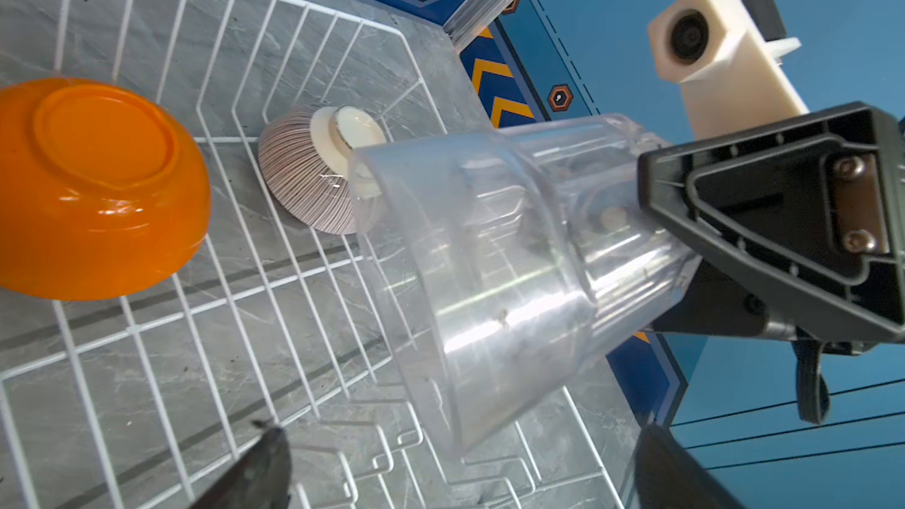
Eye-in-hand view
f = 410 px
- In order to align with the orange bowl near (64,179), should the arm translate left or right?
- Left.
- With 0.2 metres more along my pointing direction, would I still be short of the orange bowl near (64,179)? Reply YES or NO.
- NO.
